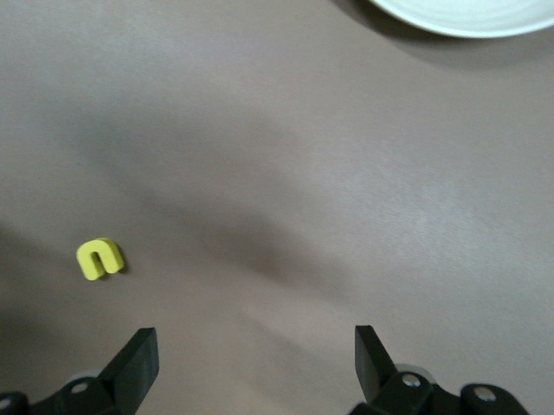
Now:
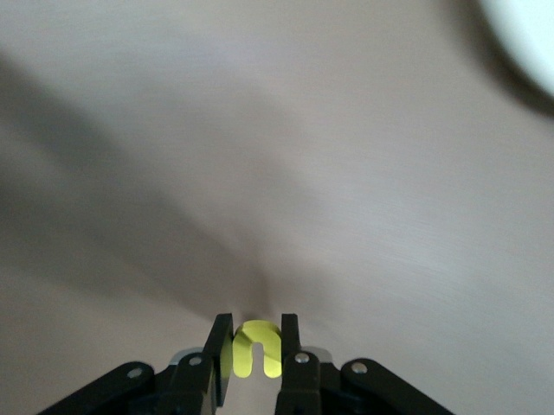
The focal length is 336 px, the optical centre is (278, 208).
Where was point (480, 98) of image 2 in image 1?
[351, 34]
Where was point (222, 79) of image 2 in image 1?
[133, 50]
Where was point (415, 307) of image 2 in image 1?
[324, 223]
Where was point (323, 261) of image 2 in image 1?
[239, 192]
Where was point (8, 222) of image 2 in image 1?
out of view
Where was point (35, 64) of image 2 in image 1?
out of view
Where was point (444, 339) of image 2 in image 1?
[355, 248]
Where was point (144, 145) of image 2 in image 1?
[79, 115]
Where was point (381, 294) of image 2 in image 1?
[293, 215]
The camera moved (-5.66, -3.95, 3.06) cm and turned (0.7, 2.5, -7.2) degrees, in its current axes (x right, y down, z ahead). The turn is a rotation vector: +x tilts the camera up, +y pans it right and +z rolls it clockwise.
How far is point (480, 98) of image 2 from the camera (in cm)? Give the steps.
In image 1: (351, 34)
Lens distortion: small
With the camera's turn undone = (351, 34) rotated by (-0.7, -2.5, 7.2) degrees = (356, 50)
Disparity in x = 356 - 480 = -124 px
Pixels from centre = 356 - 278 = 78 px
Depth = (focal length * move right - pixels from centre * move ahead) / disparity = (336 * (-5.66) - 78 * 3.06) / (-124) = (-1901.76 - 238.68) / (-124) = -2140.44 / (-124) = 17.3 cm
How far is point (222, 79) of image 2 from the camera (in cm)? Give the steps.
In image 1: (133, 50)
Lens distortion: small
With the camera's turn undone = (133, 50) rotated by (-0.7, -2.5, 7.2) degrees = (137, 34)
Disparity in x = 137 - 222 = -85 px
Pixels from centre = 137 - 278 = -141 px
Depth = (focal length * move right - pixels from centre * move ahead) / disparity = (336 * (-5.66) - (-141) * 3.06) / (-85) = (-1901.76 - (-431.46)) / (-85) = -1470.3 / (-85) = 17.3 cm
